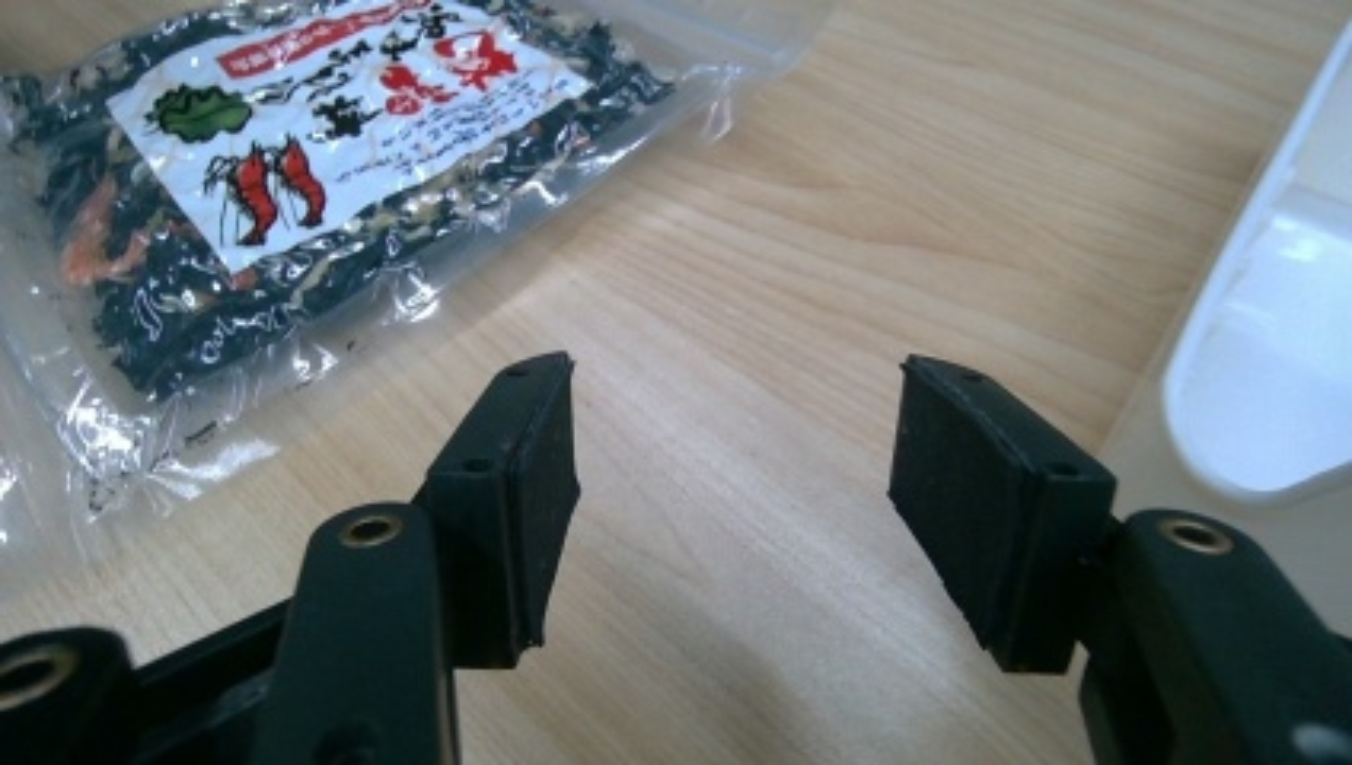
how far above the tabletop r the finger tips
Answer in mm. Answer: approximately 49 millimeters
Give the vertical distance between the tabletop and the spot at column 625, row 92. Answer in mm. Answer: approximately 15 millimeters
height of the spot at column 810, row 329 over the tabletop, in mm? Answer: approximately 0 millimeters
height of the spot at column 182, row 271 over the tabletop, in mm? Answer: approximately 16 millimeters
